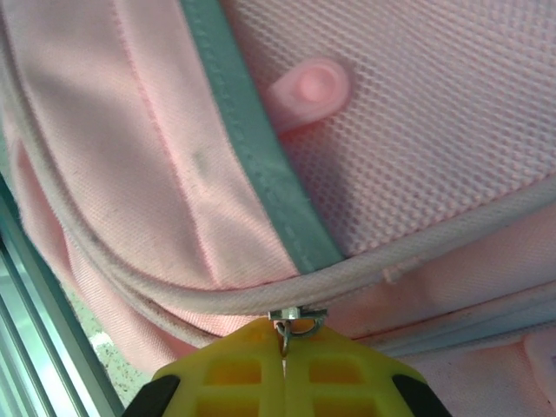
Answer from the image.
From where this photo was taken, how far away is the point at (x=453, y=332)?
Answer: 9.4 cm
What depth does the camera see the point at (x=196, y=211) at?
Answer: 7.9 cm
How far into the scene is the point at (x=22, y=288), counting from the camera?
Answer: 27.9 cm
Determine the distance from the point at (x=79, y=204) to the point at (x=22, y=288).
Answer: 26.0 cm
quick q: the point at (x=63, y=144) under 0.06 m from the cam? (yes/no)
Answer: No
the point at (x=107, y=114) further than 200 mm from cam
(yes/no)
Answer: No
